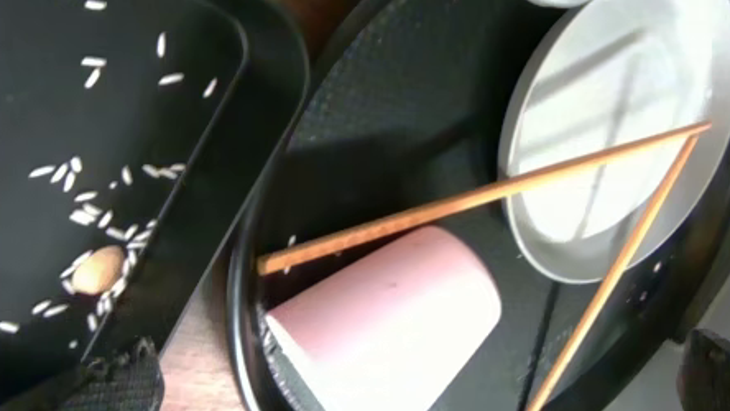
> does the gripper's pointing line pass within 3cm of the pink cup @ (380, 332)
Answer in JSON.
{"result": false}
